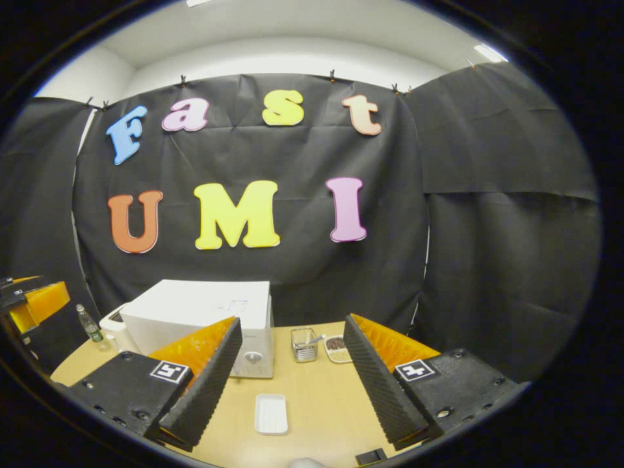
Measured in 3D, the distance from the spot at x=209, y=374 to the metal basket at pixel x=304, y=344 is 60.5 centimetres.
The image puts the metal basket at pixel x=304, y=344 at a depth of 57.3 centimetres.
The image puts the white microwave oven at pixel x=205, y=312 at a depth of 43.6 centimetres.
